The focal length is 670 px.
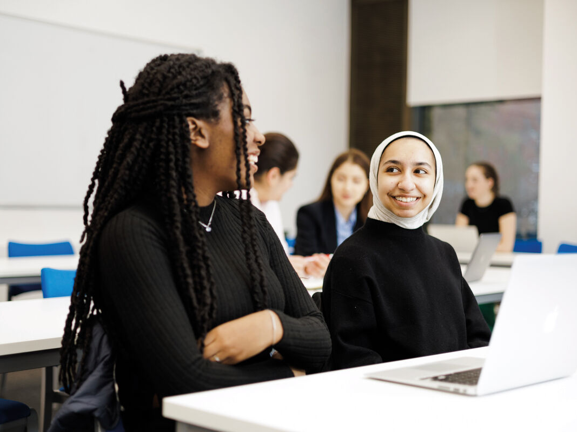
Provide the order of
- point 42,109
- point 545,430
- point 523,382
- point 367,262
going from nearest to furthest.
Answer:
point 545,430 → point 523,382 → point 367,262 → point 42,109

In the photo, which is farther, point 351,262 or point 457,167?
point 457,167

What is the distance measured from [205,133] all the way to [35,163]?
419cm

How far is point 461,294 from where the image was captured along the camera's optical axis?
6.11 feet

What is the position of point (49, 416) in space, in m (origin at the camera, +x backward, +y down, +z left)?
(-2.22, 0.67, 0.79)

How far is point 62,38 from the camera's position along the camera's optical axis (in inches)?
209

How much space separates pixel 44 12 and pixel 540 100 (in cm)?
454

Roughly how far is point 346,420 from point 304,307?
21.6 inches

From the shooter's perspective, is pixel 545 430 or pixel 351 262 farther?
pixel 351 262

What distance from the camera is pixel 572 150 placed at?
18.9ft

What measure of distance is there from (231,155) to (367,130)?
6.48 meters

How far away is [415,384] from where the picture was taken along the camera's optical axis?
1.18 metres

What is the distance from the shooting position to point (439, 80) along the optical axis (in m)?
6.99

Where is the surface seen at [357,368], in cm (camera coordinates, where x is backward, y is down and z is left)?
(-137, 31, -14)

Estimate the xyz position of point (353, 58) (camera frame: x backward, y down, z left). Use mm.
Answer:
(-7883, -1859, -769)

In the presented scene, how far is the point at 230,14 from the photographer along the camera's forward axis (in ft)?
21.7

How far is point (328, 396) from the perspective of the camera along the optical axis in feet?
3.67

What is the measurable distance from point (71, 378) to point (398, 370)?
68cm

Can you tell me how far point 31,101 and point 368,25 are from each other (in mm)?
4111

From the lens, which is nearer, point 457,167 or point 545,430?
point 545,430

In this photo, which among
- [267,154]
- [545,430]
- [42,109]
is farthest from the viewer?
[42,109]

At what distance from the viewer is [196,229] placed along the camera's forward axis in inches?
52.7

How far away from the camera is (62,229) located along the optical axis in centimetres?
538
